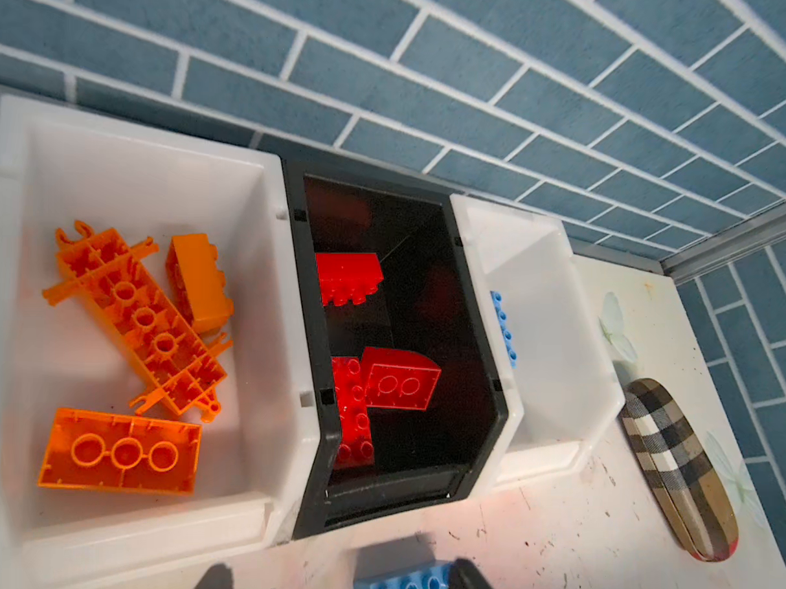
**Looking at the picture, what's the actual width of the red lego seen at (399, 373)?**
About 4.9 centimeters

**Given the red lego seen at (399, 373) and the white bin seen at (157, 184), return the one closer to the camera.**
The white bin

